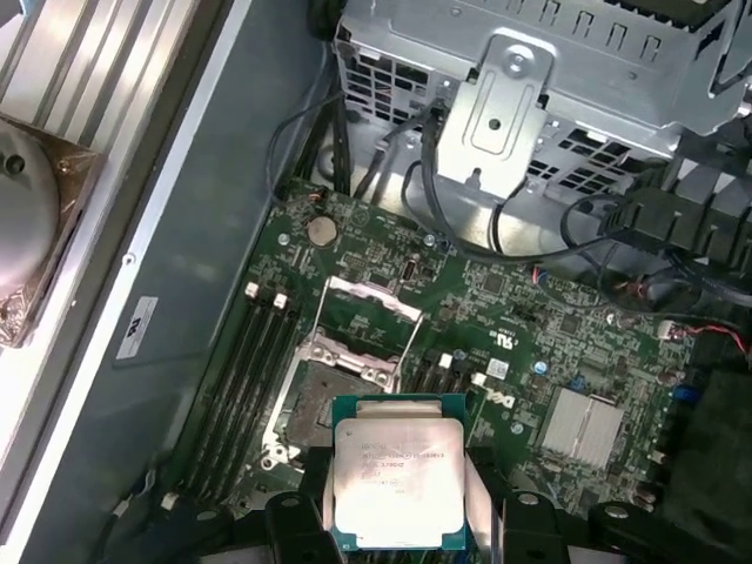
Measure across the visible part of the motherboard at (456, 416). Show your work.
True size ≈ 30.7 cm
Opposite edges: (222, 328), (649, 490)
Size in the image = √((649 − 222)² + (490 − 328)²) = 457 px
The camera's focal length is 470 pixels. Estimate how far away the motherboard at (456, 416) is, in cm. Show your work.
Depth = focal length × true size / size in the image = 470 × 30.7 / 457 = 31.6 cm
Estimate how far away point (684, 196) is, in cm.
24.6
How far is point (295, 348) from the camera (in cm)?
31.6
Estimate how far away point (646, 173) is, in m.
0.261
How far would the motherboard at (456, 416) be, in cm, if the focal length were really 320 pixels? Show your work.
Depth = focal length × true size / size in the image = 320 × 30.7 / 457 = 21.5 cm
